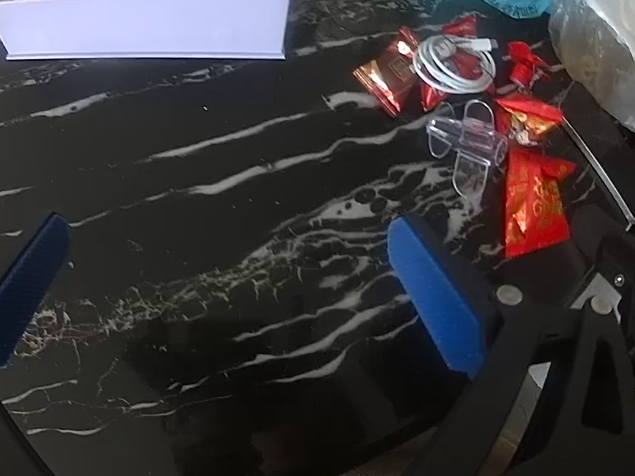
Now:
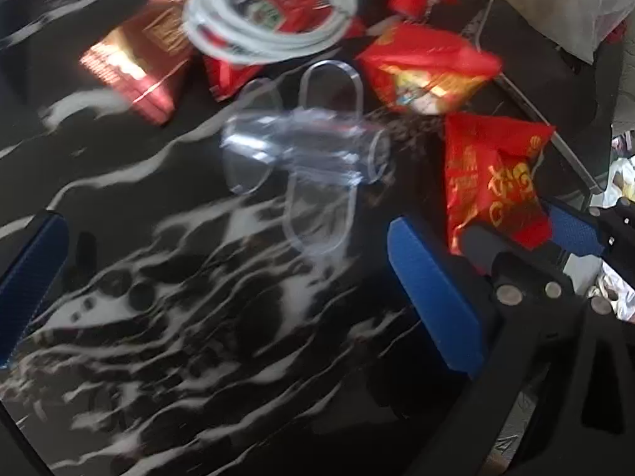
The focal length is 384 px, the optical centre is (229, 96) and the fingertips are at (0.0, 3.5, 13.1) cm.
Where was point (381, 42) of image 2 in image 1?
[505, 96]
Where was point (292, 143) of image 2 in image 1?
[462, 136]
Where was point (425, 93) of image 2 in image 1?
[524, 130]
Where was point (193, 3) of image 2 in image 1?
[419, 54]
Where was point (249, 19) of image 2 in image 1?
[446, 67]
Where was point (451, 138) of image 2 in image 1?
[514, 160]
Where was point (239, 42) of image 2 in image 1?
[441, 78]
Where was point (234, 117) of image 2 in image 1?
[433, 118]
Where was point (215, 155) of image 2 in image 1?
[421, 137]
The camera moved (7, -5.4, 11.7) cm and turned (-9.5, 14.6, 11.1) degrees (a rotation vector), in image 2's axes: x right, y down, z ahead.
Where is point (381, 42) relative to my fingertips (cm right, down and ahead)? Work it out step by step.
Match in image 1: (505, 96)
Lens distortion: too large to triangulate
Estimated depth ≈ 13.9 cm
Right of the camera ≈ 5.9 cm
Down from the camera ≈ -2.1 cm
Offset = (right, down, depth) - fingertips = (5.9, -2.1, 13.9) - (0.0, 3.5, 13.1) = (5.9, -5.6, 0.8) cm
If I closed now, would that point be between the fingertips? no
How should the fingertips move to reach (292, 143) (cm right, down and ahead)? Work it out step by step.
Match in image 1: (462, 136)
Lens distortion: significant, but it mostly cancels in the depth
Corrected for the turn = (462, 136) rotated by (9.5, -14.6, -11.1) degrees = (342, 39)
Disparity in y = 39 - 143 = -104 px
Pixels from centre = 39 - 96 = -57 px
Depth = (focal length · move down - pixels from centre · move ahead) / disparity = (384 · (-5.4) - (-57) · 11.7) / (-104) = (-2073.6 - (-666.9)) / (-104) = -1406.7 / (-104) = 13.5 cm
Right of the camera = (x - centre x) · depth / focal length = (292 - 229) · 13.5 / 384 = 2.2 cm
Down from the camera = (y - centre y) · depth / focal length = (143 - 96) · 13.5 / 384 = 1.7 cm
Offset = (right, down, depth) - fingertips = (2.2, 1.7, 13.5) - (0.0, 3.5, 13.1) = (2.2, -1.8, 0.4) cm
If I closed now, would that point be between the fingertips? maybe
